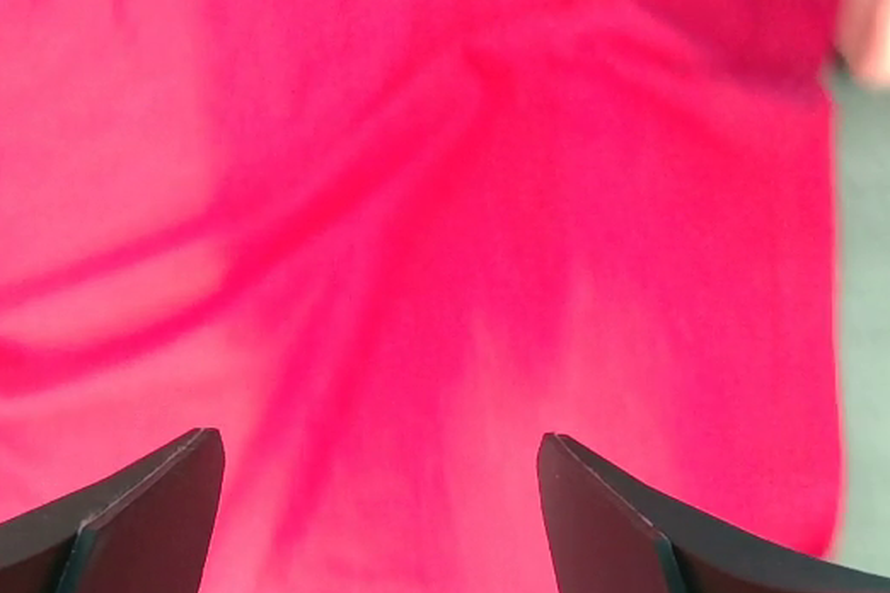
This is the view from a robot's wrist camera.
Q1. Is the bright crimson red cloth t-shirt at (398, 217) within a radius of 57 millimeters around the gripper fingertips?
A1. No.

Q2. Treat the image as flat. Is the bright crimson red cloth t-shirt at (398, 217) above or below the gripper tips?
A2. Above.

